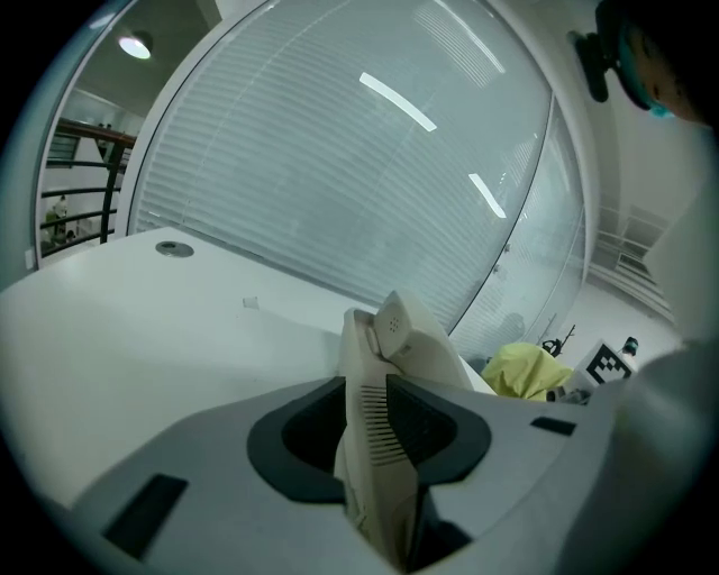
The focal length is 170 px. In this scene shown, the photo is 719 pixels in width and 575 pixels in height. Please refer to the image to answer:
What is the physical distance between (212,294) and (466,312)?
28.73 inches

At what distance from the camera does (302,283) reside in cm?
34.2

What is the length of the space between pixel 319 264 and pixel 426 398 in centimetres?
35.3

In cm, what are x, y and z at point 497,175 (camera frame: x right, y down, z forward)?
(43.7, -36.8, 39.9)

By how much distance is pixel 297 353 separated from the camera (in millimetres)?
172

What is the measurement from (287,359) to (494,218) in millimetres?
684

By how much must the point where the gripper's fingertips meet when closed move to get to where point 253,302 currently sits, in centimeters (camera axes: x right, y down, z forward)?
(-15.3, -3.5, 9.3)

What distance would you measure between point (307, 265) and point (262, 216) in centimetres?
14.3

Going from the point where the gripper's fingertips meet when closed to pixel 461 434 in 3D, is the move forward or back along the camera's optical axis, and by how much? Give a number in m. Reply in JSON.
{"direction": "back", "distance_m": 0.070}

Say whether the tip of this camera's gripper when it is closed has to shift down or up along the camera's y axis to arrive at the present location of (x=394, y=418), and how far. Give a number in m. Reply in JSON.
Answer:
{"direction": "down", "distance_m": 0.024}

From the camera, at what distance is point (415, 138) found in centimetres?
30.9

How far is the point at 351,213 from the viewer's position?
351mm

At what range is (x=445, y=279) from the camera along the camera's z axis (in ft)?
1.657

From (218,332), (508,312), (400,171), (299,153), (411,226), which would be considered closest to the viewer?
(218,332)

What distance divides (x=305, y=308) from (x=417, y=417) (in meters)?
0.231

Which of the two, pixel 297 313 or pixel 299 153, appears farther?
pixel 299 153

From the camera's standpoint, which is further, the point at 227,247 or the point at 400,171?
the point at 400,171

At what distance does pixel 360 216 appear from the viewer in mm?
359

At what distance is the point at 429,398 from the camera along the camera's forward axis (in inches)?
2.61

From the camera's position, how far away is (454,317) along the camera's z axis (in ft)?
1.947

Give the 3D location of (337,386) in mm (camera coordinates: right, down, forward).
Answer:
(-13, 52, 83)

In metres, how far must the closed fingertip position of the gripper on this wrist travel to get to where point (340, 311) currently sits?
0.217

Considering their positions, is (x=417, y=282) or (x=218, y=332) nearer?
(x=218, y=332)

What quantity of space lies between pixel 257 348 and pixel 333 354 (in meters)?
0.090

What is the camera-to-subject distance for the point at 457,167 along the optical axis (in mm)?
363

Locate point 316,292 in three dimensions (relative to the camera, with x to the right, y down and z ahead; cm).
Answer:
(-9.3, 0.7, 33.9)

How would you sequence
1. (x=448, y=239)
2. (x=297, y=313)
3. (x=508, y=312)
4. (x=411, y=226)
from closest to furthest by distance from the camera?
(x=297, y=313), (x=411, y=226), (x=448, y=239), (x=508, y=312)
